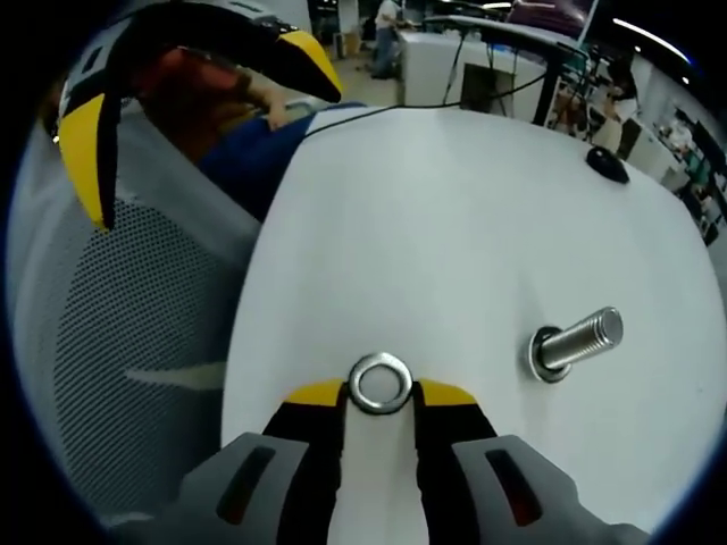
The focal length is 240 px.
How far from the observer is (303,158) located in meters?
0.238

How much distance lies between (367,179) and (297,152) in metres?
0.109

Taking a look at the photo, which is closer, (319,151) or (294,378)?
(294,378)

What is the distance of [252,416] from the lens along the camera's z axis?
0.390ft

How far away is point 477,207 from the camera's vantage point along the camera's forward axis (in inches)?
7.20

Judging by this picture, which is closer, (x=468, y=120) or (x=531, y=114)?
(x=468, y=120)

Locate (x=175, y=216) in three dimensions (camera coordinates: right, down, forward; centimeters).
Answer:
(-14.7, -4.6, 13.4)

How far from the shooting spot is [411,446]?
0.349ft

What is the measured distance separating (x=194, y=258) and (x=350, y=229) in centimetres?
12.9

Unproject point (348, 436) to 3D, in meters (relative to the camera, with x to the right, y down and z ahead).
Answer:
(-0.012, 0.088, 0.112)

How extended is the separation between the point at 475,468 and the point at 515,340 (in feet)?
0.356

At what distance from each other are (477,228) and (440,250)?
1.55 inches

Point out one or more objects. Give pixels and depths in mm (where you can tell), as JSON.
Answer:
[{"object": "silver washer", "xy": [381, 383], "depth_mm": 126}, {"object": "white table", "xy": [454, 204], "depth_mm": 185}, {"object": "bolt", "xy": [574, 342]}, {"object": "mesh chair", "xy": [138, 342]}]

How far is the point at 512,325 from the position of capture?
0.438 feet

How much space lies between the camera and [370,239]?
0.174 metres

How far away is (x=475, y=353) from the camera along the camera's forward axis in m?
0.128

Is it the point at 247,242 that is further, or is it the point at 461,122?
the point at 461,122

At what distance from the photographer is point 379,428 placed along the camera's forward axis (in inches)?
4.45
